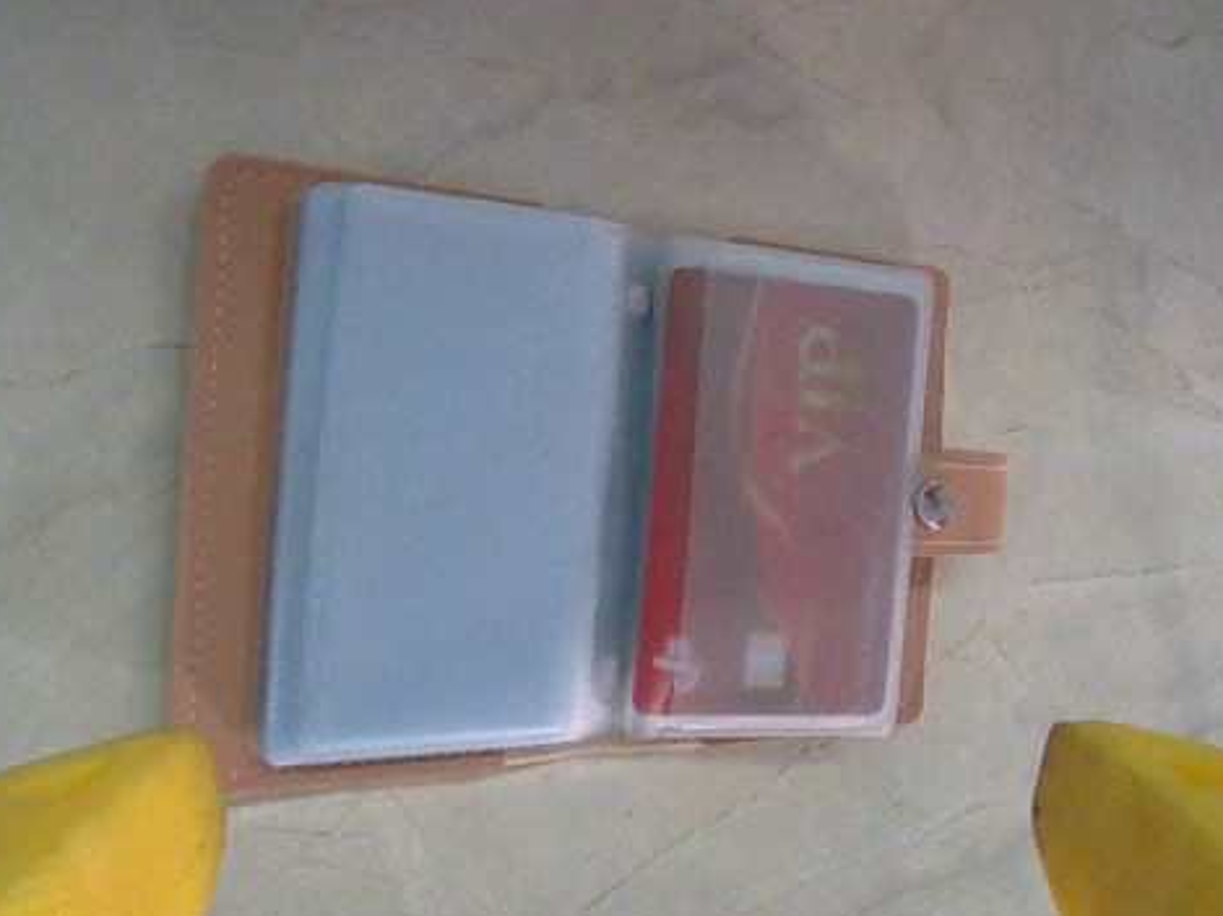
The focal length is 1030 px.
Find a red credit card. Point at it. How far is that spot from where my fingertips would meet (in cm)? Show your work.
Where the fingertips would meet: pixel (626, 780), depth ≈ 9.3 cm
Red credit card: pixel (779, 482), depth ≈ 20.1 cm
Forward = object depth − fingertip depth = 20.1 − 9.3 = 10.8 cm
Right of the fingertips ≈ 3.1 cm
Down from the fingertips ≈ -1.8 cm
Total distance = √(forward² + right² + down²) = √(10.8² + 3.1² + (-1.8)²) = 11.4 cm
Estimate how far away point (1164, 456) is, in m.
0.273
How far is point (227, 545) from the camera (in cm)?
17.1
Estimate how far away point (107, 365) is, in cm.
16.4
